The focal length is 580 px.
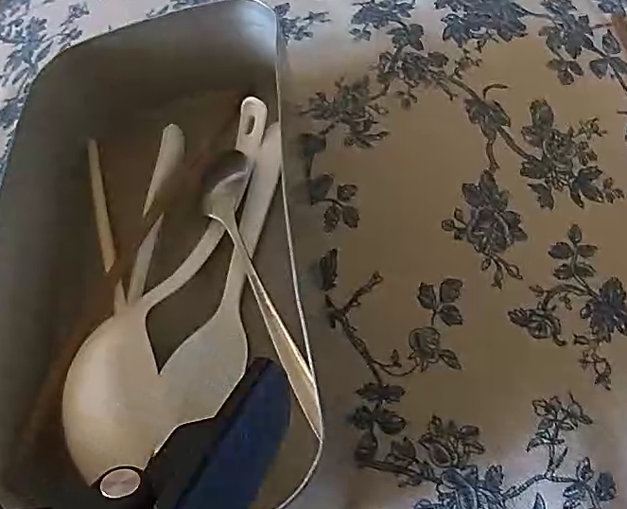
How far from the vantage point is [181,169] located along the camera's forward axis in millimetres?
264

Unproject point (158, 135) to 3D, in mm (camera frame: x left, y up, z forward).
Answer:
(79, 56, 279)

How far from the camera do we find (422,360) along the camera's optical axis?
20.0 centimetres

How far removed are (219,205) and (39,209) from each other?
8.3cm

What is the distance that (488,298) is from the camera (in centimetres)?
20.5

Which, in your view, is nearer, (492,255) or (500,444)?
(500,444)

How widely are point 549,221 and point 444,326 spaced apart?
6.1 centimetres

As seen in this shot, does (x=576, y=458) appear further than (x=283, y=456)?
No

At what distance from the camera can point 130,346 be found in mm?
187

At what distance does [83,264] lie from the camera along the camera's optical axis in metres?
0.25

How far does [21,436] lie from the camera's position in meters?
0.18

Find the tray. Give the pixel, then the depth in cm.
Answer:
(47, 132), 25.1 cm

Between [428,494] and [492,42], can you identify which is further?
[492,42]

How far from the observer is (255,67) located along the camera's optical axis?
0.27 meters

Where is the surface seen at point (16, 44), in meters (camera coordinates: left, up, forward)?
(0.232, 0.142, 0.373)

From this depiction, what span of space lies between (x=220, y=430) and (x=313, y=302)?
0.12 metres

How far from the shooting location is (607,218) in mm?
210

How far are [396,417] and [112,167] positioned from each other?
0.18m
